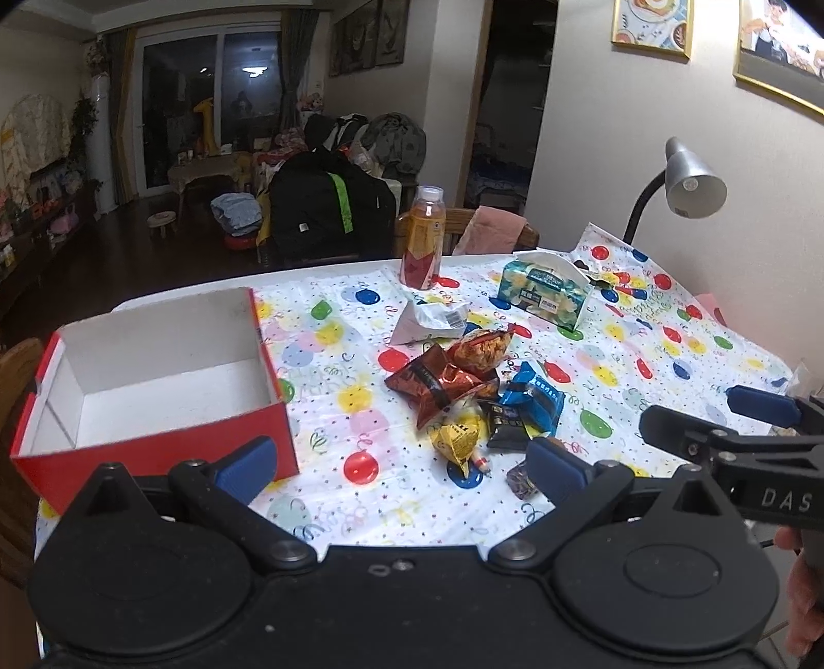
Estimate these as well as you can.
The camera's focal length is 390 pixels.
In order to be centred horizontally, the red-sided white box at column 161, row 384 would have to be shifted to the right.
The grey desk lamp at column 696, row 193 reaches the juice bottle at column 427, row 214 after moving, by the camera's directions, 54.2 cm left, 8.5 cm down and 6.4 cm forward.
Considering only the image's vertical axis, the way the red-sided white box at column 161, row 384 lies from the juice bottle at column 427, row 214 is down.
The depth of the juice bottle at column 427, row 214 relative to the red-sided white box at column 161, row 384, from the camera's perspective: farther.
